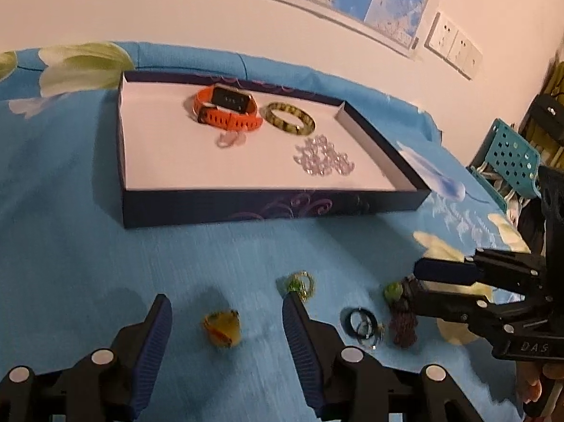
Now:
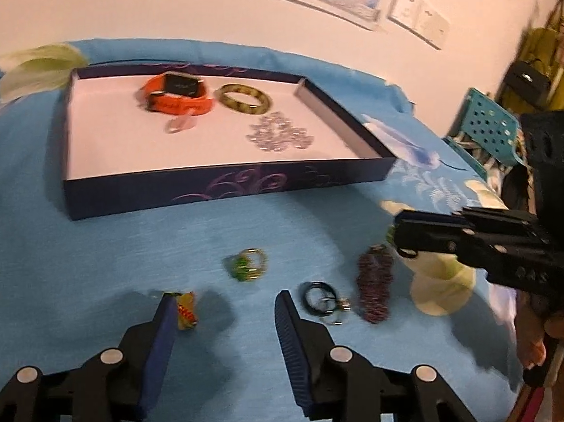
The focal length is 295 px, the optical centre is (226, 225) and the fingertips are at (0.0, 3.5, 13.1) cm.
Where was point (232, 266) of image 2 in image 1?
[284, 287]
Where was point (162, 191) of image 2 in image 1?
[217, 208]
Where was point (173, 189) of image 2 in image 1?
[228, 207]
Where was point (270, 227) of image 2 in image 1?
[318, 252]
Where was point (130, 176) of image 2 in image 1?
[189, 191]
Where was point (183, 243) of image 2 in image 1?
[237, 261]
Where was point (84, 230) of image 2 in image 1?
[138, 240]
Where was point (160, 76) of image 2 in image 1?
[209, 88]
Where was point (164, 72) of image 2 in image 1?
[213, 84]
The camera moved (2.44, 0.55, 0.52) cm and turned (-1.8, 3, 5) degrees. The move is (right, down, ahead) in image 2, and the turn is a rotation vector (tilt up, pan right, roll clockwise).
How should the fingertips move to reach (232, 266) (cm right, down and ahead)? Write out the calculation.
Match in image 1: (284, 287)
Lens distortion: small
Without the rotation = (284, 287) rotated by (1.8, -3, -5) degrees = (273, 272)
Parallax in x = 273 - 232 = 41 px
Pixels from centre = 273 - 226 = 47 px
Depth = (focal length * move right - pixels from centre * move ahead) / parallax = (295 * 2.44 - 47 * 0.52) / 41 = (719.8 - 24.44) / 41 = 695.36 / 41 = 17.0 cm
Right of the camera = (x - centre x) * depth / focal length = (232 - 226) * 17.0 / 295 = 0.3 cm
Down from the camera = (y - centre y) * depth / focal length = (266 - 225) * 17.0 / 295 = 2.4 cm
Offset = (right, down, depth) - fingertips = (0.3, 2.4, 17.0) - (0.0, 3.5, 13.1) = (0.3, -1.1, 3.9) cm
Between the fingers? no
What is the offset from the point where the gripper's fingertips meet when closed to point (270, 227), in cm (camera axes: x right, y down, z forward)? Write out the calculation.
Match in image 1: (318, 252)
Lens distortion: too large to triangulate
Depth ≈ 19.6 cm
Right of the camera = (x - centre x) * depth / focal length = (270 - 226) * 19.6 / 295 = 2.9 cm
Down from the camera = (y - centre y) * depth / focal length = (227 - 225) * 19.6 / 295 = 0.1 cm
Offset = (right, down, depth) - fingertips = (2.9, 0.1, 19.6) - (0.0, 3.5, 13.1) = (2.9, -3.4, 6.5) cm
Between the fingers? no
